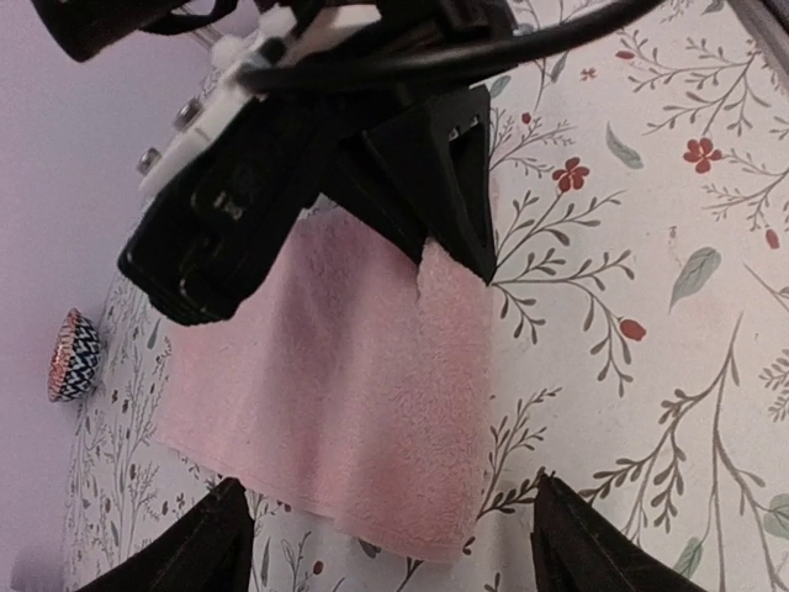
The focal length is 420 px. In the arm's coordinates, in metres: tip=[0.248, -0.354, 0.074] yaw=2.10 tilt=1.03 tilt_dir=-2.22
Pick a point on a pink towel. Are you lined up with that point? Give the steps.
Pink towel: at (338, 397)
Where the gripper would land, going straight down: (469, 496)
Error right in the image ≈ -0.071 m
Error up in the image ≈ 0.046 m
Image right, in the arm's axes = (cos(yaw), sin(yaw)) = (cos(2.10), sin(2.10)) = (-0.505, 0.863)
Image up, in the arm's axes = (-sin(yaw), cos(yaw)) = (-0.863, -0.505)
Move = error right × image right + error up × image up = -0.071 × (-0.505, 0.863) + 0.046 × (-0.863, -0.505) = (-0.004, -0.085) m
New position = tip + move = (0.248, -0.354) + (-0.004, -0.085) = (0.244, -0.439) m
Distance to move = √((-0.004)² + (-0.085)²) = 0.085 m
Lined up (within 0.02 m)? 0.085 ≥ 0.02, so no
